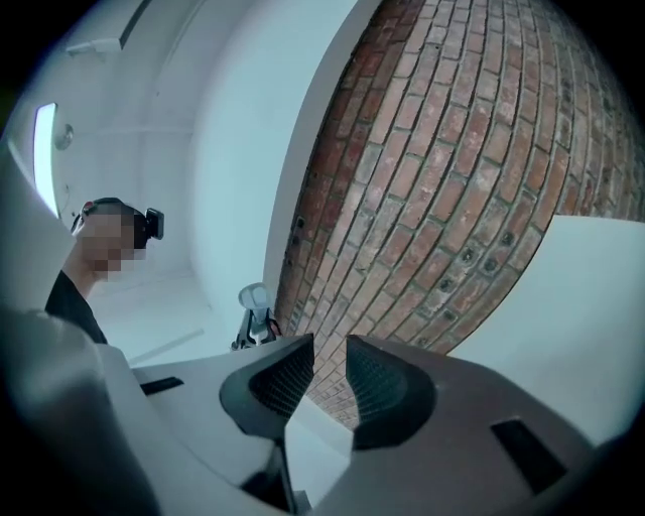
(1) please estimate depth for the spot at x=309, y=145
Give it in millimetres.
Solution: Looking through the camera, the spot at x=309, y=145 is about 397 mm away.
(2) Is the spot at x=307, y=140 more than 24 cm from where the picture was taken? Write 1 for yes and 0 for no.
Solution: 1
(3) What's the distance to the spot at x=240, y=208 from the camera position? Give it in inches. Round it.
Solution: The spot at x=240, y=208 is at a depth of 22 in.
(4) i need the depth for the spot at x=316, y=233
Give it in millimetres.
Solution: From where the picture was taken, the spot at x=316, y=233 is about 541 mm away.
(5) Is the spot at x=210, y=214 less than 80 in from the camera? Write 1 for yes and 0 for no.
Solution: 1
